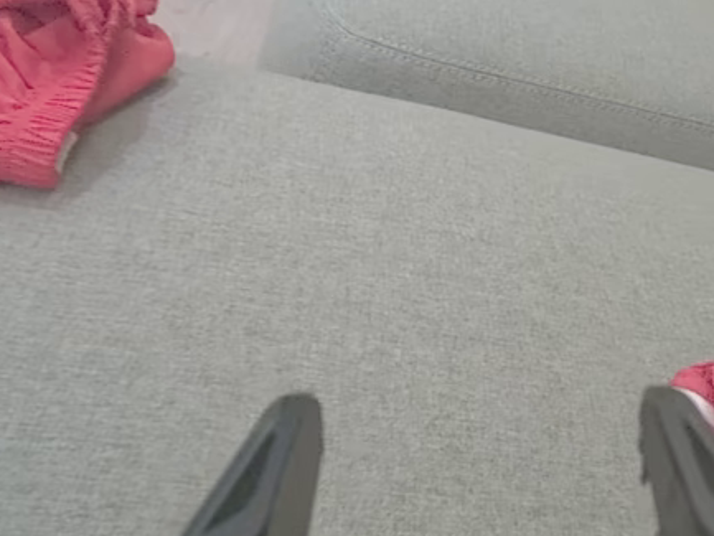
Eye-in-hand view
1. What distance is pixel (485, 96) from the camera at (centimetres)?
59.9
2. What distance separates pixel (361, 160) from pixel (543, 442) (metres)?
0.171
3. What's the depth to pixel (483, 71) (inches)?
23.6
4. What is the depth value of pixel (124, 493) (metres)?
0.214
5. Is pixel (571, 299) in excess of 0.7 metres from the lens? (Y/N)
N
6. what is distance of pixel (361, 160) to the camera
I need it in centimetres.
37.0
